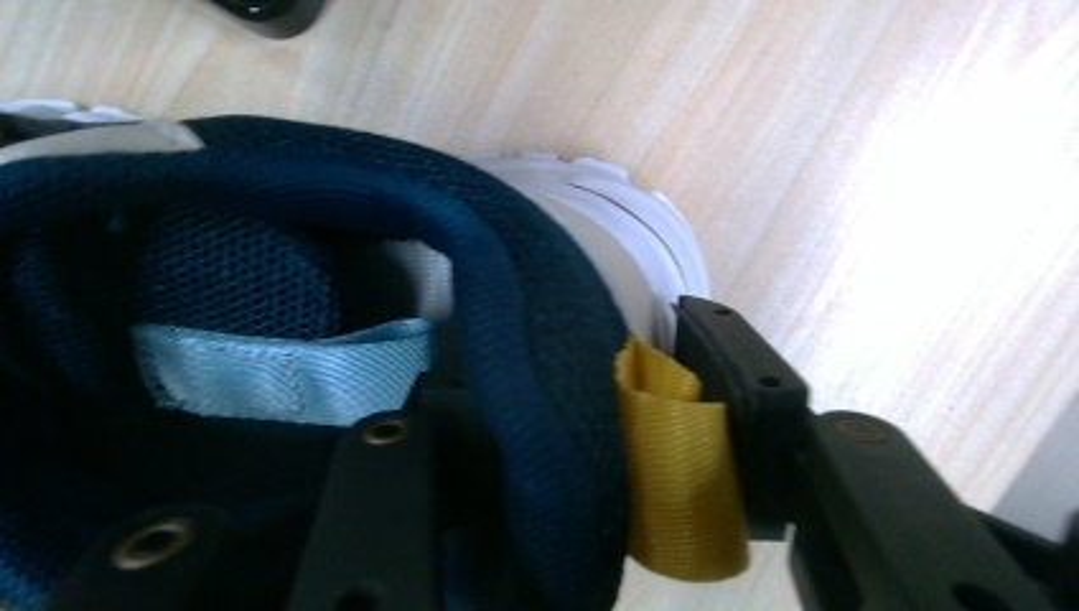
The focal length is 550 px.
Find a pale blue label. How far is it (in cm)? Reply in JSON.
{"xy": [281, 370], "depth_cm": 9.3}
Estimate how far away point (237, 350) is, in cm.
9.2
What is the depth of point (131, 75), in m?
0.143
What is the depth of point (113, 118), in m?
0.144
